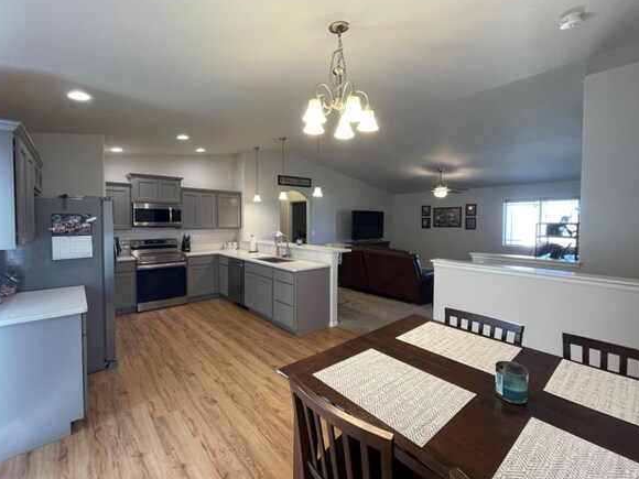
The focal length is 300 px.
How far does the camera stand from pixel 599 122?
267cm

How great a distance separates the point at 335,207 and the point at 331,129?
3.15m

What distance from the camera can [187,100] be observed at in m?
2.99

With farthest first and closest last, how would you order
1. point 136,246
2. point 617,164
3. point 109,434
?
point 136,246, point 617,164, point 109,434

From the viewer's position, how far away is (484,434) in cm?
98

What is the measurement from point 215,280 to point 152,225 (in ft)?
4.57

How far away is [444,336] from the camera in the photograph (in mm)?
1745

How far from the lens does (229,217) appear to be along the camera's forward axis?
593cm

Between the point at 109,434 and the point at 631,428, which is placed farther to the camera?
the point at 109,434

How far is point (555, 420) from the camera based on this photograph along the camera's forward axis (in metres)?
1.04

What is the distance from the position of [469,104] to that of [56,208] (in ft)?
15.6

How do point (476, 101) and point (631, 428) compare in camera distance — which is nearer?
point (631, 428)

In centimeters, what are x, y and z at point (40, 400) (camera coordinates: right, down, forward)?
(-183, 105, 204)

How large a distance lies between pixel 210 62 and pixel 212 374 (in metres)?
2.72

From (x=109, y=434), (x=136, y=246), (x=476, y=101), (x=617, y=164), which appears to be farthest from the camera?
(x=136, y=246)

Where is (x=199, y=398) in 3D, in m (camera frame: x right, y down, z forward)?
(-0.99, 1.31, 2.55)

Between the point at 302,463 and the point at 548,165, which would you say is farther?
the point at 548,165

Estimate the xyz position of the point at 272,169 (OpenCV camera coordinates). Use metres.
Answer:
(-0.98, -1.49, 6.34)

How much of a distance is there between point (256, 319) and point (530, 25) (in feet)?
14.0

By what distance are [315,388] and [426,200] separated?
8.75 m

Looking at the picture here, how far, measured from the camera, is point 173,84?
2.60 metres

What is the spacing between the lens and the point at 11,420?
6.44 ft

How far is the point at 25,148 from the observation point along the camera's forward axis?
91.3 inches
